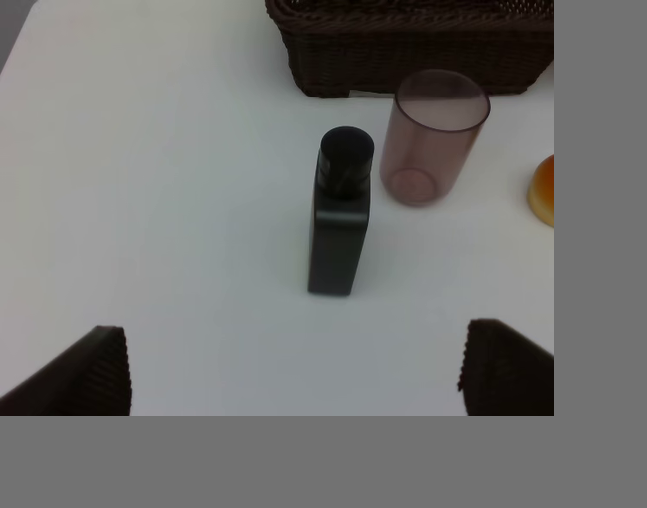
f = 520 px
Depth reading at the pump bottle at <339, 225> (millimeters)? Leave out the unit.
315
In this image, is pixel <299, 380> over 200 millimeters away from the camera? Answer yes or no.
yes
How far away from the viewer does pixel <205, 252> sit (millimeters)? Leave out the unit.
405
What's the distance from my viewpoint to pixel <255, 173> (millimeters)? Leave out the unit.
454
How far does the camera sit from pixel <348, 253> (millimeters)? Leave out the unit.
336
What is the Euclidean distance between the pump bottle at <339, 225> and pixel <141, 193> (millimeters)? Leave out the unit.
196
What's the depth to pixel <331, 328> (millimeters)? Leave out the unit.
370
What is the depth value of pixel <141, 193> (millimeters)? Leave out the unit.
438
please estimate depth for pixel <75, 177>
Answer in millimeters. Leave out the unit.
447
